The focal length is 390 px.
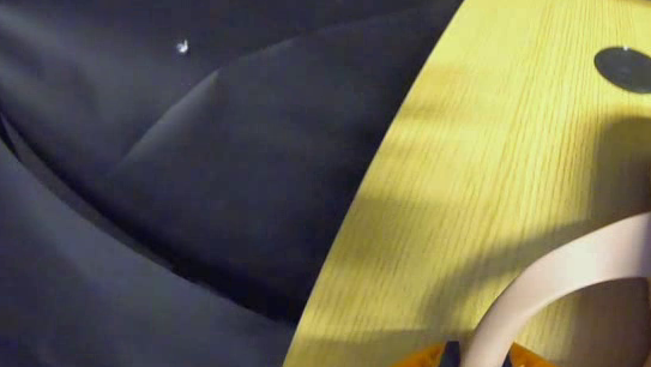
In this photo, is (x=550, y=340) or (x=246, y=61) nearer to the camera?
(x=550, y=340)

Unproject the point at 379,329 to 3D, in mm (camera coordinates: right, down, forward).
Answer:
(20, 76, 169)

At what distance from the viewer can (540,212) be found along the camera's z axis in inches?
6.62

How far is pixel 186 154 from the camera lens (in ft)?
1.159

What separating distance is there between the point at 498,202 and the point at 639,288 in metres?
0.086

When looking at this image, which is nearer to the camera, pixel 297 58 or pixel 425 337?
pixel 425 337

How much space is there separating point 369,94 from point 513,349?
241mm

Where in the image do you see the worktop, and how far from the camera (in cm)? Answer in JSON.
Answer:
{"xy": [504, 137], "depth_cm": 19.5}

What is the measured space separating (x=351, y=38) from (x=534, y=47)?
0.162m

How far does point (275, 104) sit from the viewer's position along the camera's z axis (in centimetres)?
33.3

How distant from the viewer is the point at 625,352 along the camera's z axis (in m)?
0.114

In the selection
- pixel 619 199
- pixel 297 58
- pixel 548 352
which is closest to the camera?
pixel 548 352

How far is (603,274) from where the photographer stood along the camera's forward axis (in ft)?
0.327

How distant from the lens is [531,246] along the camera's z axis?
0.530 feet

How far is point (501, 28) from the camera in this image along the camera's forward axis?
0.781 ft

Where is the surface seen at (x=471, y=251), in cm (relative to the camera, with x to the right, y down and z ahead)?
(6.7, 3.7, 17.1)

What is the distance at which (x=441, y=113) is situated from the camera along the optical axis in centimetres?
21.6

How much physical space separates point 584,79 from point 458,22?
0.349 feet
